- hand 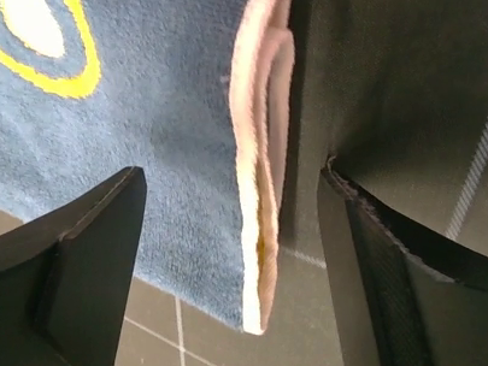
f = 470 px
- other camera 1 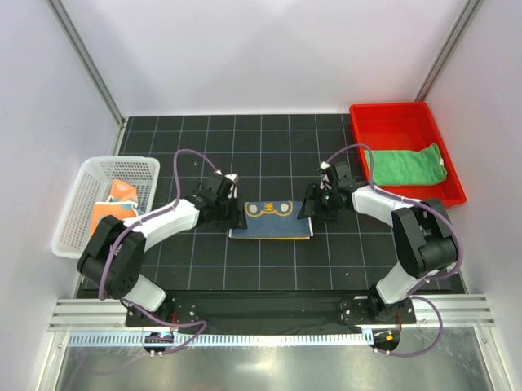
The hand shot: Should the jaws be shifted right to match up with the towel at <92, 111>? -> No
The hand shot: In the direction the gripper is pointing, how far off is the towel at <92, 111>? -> 20 mm
